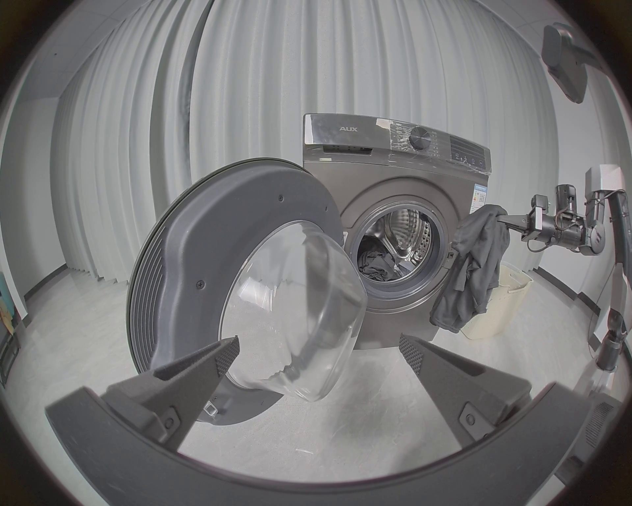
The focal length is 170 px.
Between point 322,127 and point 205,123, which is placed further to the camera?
point 205,123

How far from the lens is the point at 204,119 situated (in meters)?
0.693

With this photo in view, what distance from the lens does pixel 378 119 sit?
0.342 m

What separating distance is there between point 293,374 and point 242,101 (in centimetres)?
113.4

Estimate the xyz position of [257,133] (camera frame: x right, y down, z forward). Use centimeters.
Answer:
(-30.5, -61.7, 75.5)

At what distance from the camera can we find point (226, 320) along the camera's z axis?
157 millimetres

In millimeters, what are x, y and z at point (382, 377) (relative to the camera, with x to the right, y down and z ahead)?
(263, 489, 549)

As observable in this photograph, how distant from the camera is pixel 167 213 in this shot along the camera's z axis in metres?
0.109

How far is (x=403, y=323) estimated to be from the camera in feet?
1.963

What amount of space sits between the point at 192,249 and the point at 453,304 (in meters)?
0.542

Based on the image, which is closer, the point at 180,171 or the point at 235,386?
the point at 235,386

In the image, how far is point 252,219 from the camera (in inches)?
6.56

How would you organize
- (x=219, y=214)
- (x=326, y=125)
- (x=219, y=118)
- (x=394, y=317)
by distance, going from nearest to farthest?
(x=219, y=214) < (x=326, y=125) < (x=394, y=317) < (x=219, y=118)

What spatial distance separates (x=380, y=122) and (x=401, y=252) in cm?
63.4

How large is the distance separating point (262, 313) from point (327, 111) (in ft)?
3.176

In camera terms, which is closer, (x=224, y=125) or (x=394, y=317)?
(x=394, y=317)

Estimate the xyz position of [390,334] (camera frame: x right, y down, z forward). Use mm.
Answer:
(305, 339, 625)

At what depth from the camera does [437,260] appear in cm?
49.4

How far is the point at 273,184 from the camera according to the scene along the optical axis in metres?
0.181

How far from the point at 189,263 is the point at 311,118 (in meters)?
0.413

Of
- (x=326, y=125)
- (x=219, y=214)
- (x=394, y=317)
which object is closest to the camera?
(x=219, y=214)

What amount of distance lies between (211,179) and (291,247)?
4.72 inches

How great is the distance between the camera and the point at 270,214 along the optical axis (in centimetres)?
18.7
